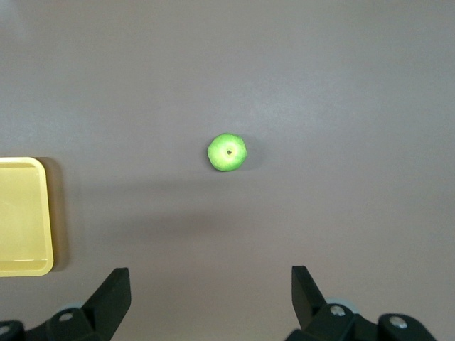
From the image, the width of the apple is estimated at 3 in.
